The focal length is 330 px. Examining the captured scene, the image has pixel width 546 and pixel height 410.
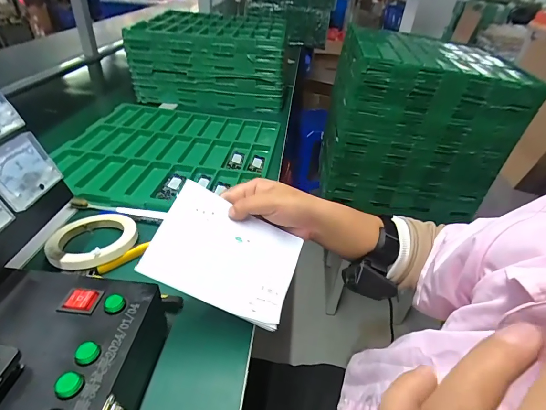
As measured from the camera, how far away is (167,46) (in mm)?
867

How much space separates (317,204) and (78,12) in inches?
55.47

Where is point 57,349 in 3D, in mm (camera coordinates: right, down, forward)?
(-168, 112, 254)

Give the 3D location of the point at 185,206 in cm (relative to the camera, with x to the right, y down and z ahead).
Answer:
(-8.9, 0.1, 33.3)

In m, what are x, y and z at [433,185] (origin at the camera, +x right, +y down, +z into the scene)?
(0.417, -0.050, 0.848)

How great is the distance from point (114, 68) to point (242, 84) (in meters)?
0.77

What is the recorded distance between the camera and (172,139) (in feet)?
2.34

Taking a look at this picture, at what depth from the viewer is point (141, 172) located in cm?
61.7

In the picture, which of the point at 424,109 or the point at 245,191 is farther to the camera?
the point at 424,109

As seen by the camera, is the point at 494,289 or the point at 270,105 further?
the point at 270,105

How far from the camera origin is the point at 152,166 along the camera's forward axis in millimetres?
630

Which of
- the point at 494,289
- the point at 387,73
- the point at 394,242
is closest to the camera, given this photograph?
the point at 494,289

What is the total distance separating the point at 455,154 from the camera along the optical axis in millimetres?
789

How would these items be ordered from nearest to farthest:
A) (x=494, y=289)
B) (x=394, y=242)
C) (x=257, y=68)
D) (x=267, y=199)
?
(x=494, y=289) < (x=267, y=199) < (x=394, y=242) < (x=257, y=68)

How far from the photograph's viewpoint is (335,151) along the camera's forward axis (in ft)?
2.71

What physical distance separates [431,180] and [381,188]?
0.411 ft

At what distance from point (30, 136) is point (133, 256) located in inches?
6.87

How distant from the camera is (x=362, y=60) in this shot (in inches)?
27.97

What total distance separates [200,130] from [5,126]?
0.55 metres

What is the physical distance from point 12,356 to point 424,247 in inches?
16.26

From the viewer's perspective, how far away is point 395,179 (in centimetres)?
84.8

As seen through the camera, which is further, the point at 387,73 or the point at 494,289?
the point at 387,73

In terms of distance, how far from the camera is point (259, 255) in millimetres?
346
